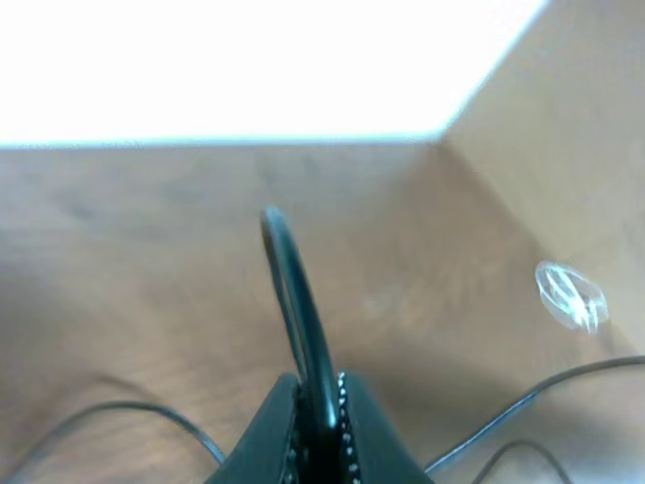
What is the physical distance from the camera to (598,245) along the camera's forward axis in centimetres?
82.0

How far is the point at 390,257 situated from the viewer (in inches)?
24.91

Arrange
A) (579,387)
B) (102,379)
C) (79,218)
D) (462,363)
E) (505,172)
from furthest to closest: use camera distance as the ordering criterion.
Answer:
(505,172) > (579,387) > (462,363) > (79,218) > (102,379)

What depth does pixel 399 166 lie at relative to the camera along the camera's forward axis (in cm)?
83.6

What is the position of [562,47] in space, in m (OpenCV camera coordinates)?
(0.439, -0.356, 0.795)

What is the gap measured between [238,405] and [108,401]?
10.5 centimetres

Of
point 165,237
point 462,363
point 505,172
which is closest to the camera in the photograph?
point 165,237

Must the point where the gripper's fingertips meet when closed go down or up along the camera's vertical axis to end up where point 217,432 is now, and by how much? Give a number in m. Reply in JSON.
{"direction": "down", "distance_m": 0.121}

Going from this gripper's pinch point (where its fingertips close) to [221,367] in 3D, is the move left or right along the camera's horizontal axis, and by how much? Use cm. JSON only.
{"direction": "left", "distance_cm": 9.0}

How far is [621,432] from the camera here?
647 mm

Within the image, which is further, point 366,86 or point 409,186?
point 409,186

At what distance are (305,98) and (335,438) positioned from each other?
1.980ft

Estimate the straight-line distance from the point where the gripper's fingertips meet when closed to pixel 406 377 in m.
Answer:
0.433

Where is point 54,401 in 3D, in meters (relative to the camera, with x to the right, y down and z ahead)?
(-0.193, 0.115, 0.310)

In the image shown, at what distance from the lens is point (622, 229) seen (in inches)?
31.02

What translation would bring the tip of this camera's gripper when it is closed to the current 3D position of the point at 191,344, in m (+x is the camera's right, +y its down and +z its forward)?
(-0.117, 0.059, 0.297)

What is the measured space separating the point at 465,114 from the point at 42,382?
35.30 inches

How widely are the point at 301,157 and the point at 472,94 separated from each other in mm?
467

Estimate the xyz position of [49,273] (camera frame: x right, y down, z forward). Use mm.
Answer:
(-232, 27, 367)

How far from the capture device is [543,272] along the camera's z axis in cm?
85.6

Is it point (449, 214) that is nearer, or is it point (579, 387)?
point (579, 387)

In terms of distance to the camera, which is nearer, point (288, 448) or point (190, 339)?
point (288, 448)

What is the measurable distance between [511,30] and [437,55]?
0.636ft

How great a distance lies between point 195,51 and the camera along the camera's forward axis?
0.462 m

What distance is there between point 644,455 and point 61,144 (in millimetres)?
877

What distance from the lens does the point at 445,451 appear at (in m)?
0.460

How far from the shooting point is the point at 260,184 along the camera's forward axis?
587 mm
